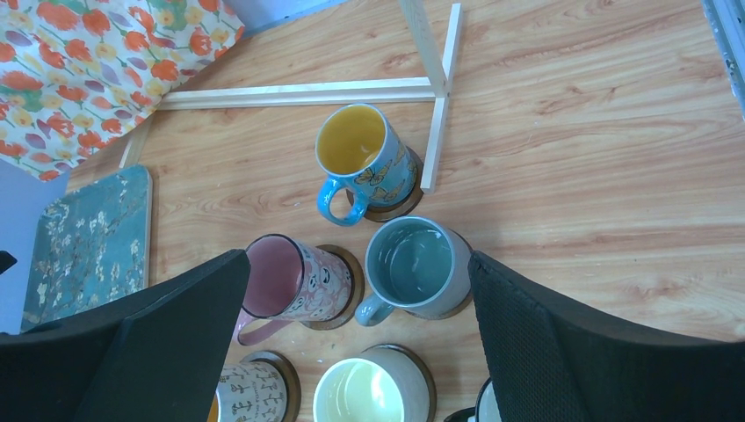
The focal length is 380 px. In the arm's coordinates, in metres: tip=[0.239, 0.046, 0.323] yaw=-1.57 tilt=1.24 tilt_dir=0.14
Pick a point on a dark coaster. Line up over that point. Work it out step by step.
Dark coaster: at (264, 356)
Spot straight below the gripper: (469, 314)
Gap right in the image ≈ -0.266 m
Gap up in the image ≈ -0.048 m
Image right, in the arm's axes = (cos(yaw), sin(yaw)) = (cos(-1.57), sin(-1.57)) = (0.001, -1.000)
Image up, in the arm's axes = (-sin(yaw), cos(yaw)) = (1.000, 0.001)
Move = gap right × image right + gap up × image up = -0.266 × (0.001, -1.000) + (-0.048) × (1.000, 0.001) = (-0.048, 0.266) m
Target = tip + move = (0.239, 0.046) + (-0.048, 0.266) = (0.191, 0.312) m
Length of the move = √((-0.048)² + 0.266²) = 0.270 m
Lined up before the move (within 0.02 m)? 0.270 ≥ 0.02, so no
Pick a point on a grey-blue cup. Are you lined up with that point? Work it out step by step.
Grey-blue cup: at (417, 255)
Spot straight below the gripper: (469, 314)
Gap right in the image ≈ -0.052 m
Gap up in the image ≈ 0.067 m
Image right, in the arm's axes = (cos(yaw), sin(yaw)) = (cos(-1.57), sin(-1.57)) = (0.001, -1.000)
Image up, in the arm's axes = (-sin(yaw), cos(yaw)) = (1.000, 0.001)
Move = gap right × image right + gap up × image up = -0.052 × (0.001, -1.000) + 0.067 × (1.000, 0.001) = (0.067, 0.052) m
Target = tip + move = (0.239, 0.046) + (0.067, 0.052) = (0.306, 0.098) m
Length of the move = √(0.067² + 0.052²) = 0.085 m
Lined up (within 0.02 m)? 0.085 ≥ 0.02, so no
